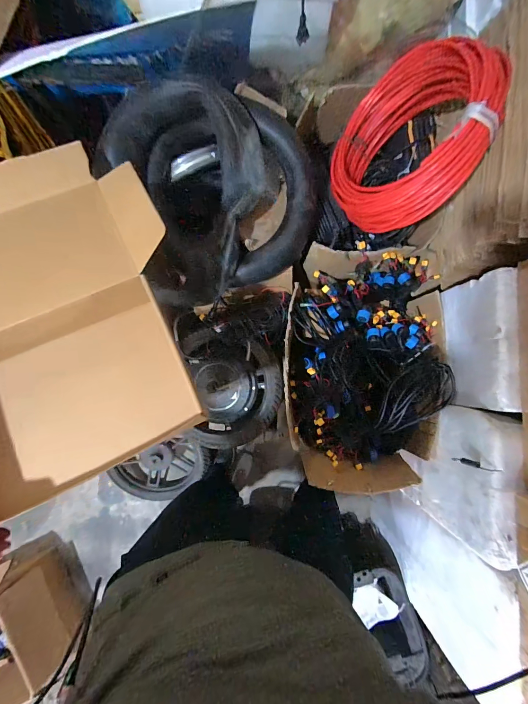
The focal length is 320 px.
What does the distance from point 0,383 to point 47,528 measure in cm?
91.4

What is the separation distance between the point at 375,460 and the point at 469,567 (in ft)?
0.929

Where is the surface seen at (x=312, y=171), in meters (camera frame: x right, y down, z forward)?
(0.127, -0.475, 0.834)

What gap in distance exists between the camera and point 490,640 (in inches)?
24.08

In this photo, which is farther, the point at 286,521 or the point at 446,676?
the point at 286,521

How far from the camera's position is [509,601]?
0.577m

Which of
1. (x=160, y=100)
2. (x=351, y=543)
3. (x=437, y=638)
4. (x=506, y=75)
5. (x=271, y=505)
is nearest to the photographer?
(x=506, y=75)

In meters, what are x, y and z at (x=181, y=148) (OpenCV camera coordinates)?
(-0.196, -0.485, 0.754)

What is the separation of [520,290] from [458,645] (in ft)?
2.522

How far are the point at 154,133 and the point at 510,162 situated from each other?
72.8 cm

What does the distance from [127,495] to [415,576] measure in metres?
0.977

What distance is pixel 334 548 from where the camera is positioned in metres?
1.123

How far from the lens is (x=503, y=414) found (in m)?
0.624

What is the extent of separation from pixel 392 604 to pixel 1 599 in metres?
1.145

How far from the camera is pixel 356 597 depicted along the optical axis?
0.969 meters

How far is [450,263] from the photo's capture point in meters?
0.800

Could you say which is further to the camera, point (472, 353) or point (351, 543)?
point (351, 543)

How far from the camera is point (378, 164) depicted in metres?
0.908

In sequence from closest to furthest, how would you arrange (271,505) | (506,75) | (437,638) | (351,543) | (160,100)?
(506,75)
(160,100)
(437,638)
(351,543)
(271,505)

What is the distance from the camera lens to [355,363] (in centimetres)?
85.5

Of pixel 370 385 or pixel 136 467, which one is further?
pixel 136 467

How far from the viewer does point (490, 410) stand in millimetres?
640

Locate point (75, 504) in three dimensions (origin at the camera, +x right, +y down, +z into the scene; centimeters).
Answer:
(-69.7, 56.3, 117.1)
